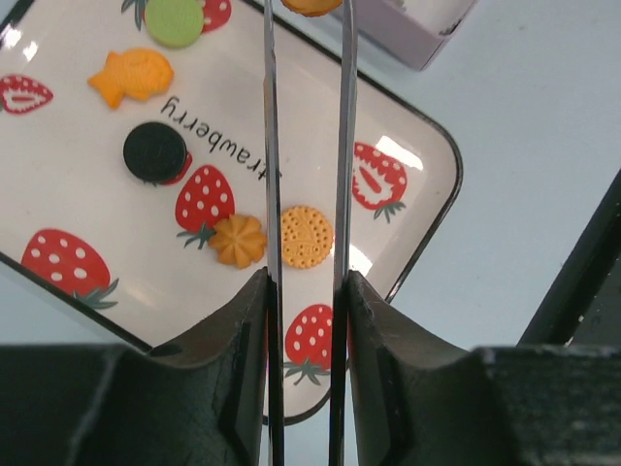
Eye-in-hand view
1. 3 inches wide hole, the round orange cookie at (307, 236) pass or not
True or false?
True
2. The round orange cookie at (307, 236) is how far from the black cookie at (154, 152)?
5.1 inches
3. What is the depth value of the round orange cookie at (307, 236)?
11.4 inches
